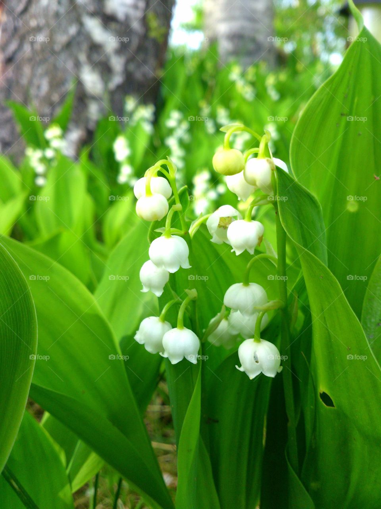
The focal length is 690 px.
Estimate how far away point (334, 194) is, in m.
0.143
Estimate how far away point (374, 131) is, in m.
0.139
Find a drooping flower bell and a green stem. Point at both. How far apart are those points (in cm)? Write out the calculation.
Drooping flower bell: at (259, 358), depth ≈ 12.0 cm
Green stem: at (286, 341), depth ≈ 12.5 cm
Gap across the image ≈ 0.6 cm
Depth gap = 12.5 - 12.0 = 0.5 cm
Straight-line distance = √(gap across the image² + depth gap²) = √(0.6² + 0.5²) = 0.8 cm
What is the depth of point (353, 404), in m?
0.122
